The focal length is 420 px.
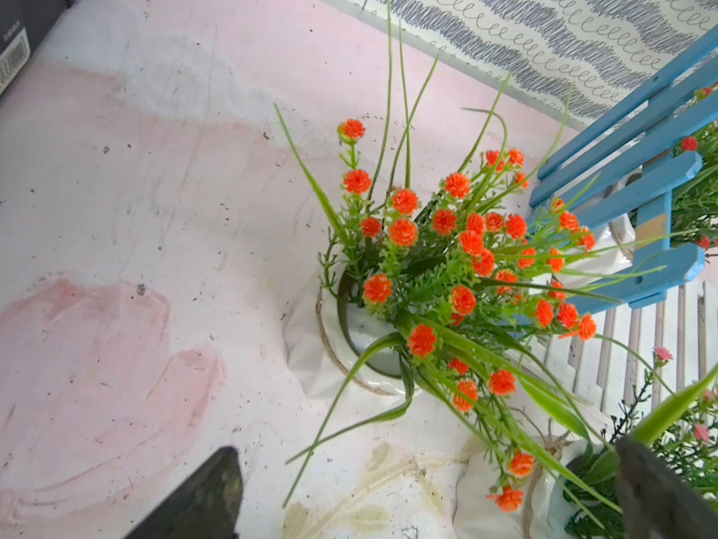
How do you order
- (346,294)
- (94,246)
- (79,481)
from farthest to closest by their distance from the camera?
(94,246)
(79,481)
(346,294)

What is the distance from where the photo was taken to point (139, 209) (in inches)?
10.81

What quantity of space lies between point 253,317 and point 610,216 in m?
0.243

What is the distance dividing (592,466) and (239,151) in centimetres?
28.7

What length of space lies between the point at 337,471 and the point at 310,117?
0.237 m

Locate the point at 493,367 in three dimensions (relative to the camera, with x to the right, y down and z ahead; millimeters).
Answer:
(47, 32, 144)

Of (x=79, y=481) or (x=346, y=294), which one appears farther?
(x=79, y=481)

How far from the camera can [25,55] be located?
0.878 ft

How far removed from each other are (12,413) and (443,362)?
0.670 ft

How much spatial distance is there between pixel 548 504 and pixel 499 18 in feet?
1.326

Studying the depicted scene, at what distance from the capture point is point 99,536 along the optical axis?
0.734ft

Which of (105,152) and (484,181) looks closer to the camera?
(484,181)

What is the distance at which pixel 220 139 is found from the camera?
0.306 metres

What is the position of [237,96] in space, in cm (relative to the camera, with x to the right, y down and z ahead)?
(-8.7, -12.0, 32.1)

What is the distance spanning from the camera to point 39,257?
0.825ft

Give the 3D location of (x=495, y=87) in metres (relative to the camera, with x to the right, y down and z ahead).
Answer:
(0.159, -0.199, 0.456)

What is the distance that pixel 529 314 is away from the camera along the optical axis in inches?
6.15

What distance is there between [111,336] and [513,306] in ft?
0.685

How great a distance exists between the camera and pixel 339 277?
0.202 metres

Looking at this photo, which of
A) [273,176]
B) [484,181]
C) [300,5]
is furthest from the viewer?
[300,5]

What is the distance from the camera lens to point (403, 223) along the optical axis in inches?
5.80

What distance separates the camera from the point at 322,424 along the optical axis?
0.877 feet

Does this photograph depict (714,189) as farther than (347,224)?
Yes
